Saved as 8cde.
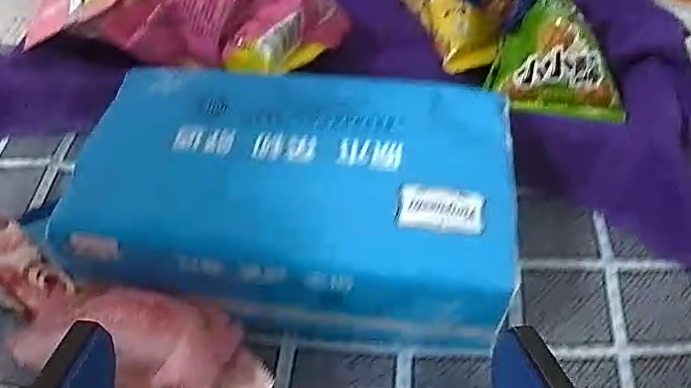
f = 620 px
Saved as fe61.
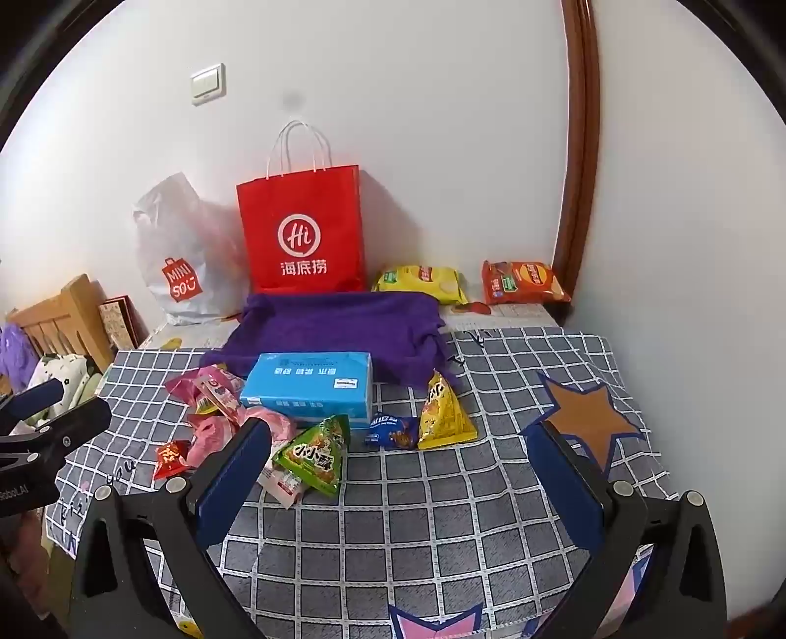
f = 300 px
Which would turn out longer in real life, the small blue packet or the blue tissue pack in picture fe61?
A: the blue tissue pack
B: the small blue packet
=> A
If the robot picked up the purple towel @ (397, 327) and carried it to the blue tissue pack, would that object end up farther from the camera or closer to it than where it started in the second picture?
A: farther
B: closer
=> B
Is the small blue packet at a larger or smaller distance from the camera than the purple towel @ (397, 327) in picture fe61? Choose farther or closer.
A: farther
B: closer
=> B
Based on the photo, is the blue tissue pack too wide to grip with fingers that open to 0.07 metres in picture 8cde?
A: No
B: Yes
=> B
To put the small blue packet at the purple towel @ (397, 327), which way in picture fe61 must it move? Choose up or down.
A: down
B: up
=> B
